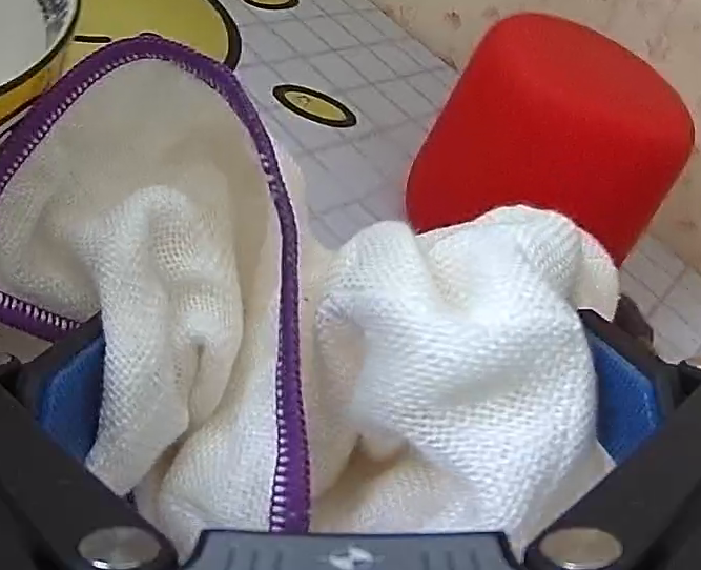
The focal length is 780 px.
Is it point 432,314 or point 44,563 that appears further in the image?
point 432,314

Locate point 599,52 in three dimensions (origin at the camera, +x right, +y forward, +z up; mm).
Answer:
(82, 240, 74)

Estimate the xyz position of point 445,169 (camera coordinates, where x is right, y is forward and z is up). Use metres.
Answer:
(0.030, 0.243, 0.036)

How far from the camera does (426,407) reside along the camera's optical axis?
0.320 ft

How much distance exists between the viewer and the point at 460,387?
0.318ft

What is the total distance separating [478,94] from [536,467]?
0.505 ft

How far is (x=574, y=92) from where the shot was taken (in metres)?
0.21

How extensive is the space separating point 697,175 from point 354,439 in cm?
26.9

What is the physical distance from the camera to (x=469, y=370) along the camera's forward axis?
0.10 m

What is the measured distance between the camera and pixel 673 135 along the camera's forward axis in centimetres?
21.7

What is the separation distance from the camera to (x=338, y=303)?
9.9cm

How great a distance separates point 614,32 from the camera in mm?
314

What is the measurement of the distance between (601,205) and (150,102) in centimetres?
13.9

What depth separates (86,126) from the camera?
0.14m

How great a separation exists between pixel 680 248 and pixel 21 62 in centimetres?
28.2

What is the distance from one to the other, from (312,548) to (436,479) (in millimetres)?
42

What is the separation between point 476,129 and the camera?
228 millimetres

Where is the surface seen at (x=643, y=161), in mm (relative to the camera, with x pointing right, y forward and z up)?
(84, 213, 33)

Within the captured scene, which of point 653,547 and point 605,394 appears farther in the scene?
point 605,394

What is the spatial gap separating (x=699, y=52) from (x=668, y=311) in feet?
0.35
